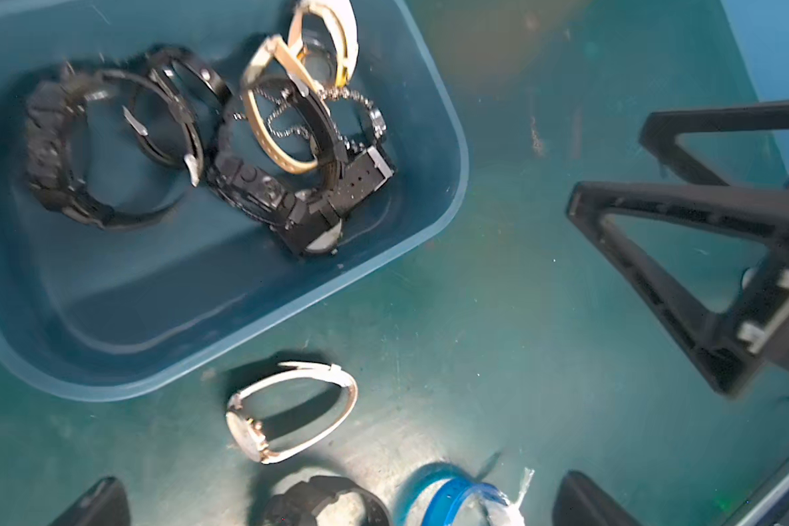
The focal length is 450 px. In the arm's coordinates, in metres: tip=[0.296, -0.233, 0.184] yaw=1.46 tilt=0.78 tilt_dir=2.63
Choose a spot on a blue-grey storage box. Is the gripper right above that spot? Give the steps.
Blue-grey storage box: pixel (98, 311)
Where the gripper would land: (230, 386)
Offset right in the picture ≈ -0.070 m
Offset up in the picture ≈ 0.038 m
Picture right, in the arm's axes = (cos(yaw), sin(yaw)) = (cos(1.46), sin(1.46)) = (0.111, 0.994)
Picture up, in the arm's axes = (-sin(yaw), cos(yaw)) = (-0.994, 0.111)
Move = offset right · picture right + offset up · picture up = -0.070 · (0.111, 0.994) + 0.038 · (-0.994, 0.111) = (-0.046, -0.065) m
Goal = tip + move = (0.296, -0.233) + (-0.046, -0.065) = (0.250, -0.298) m
Distance to move = √((-0.046)² + (-0.065)²) = 0.080 m
Lined up (within 0.02 m)? 0.080 ≥ 0.02, so no
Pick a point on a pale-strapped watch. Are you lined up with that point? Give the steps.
Pale-strapped watch: pixel (244, 427)
Where the gripper would land: (230, 386)
Offset right in the picture ≈ 0.006 m
Offset up in the picture ≈ -0.017 m
Picture right, in the arm's axes = (cos(yaw), sin(yaw)) = (cos(1.46), sin(1.46)) = (0.111, 0.994)
Picture up, in the arm's axes = (-sin(yaw), cos(yaw)) = (-0.994, 0.111)
Move = offset right · picture right + offset up · picture up = 0.006 · (0.111, 0.994) + (-0.017) · (-0.994, 0.111) = (0.018, 0.004) m
Goal = tip + move = (0.296, -0.233) + (0.018, 0.004) = (0.314, -0.229) m
Distance to move = √(0.018² + 0.004²) = 0.018 m
Lined up (within 0.02 m)? 0.018 < 0.02, so yes
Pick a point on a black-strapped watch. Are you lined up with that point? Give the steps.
Black-strapped watch: pixel (289, 525)
Where the gripper would land: (230, 386)
Offset right in the picture ≈ 0.025 m
Offset up in the picture ≈ -0.056 m
Picture right, in the arm's axes = (cos(yaw), sin(yaw)) = (cos(1.46), sin(1.46)) = (0.111, 0.994)
Picture up, in the arm's axes = (-sin(yaw), cos(yaw)) = (-0.994, 0.111)
Move = offset right · picture right + offset up · picture up = 0.025 · (0.111, 0.994) + (-0.056) · (-0.994, 0.111) = (0.058, 0.019) m
Goal = tip + move = (0.296, -0.233) + (0.058, 0.019) = (0.354, -0.214) m
Distance to move = √(0.058² + 0.019²) = 0.061 m
Lined up (within 0.02 m)? 0.061 ≥ 0.02, so no
